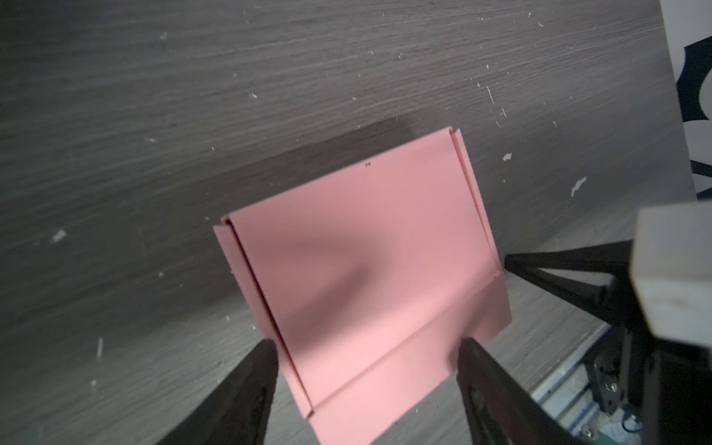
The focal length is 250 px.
the pink box located at (364, 260) distance from viewpoint (mm): 130
wrist-cam end effector alignment to the pink box located at (364, 260) (mm; use signs: + is right and down): 1, -9
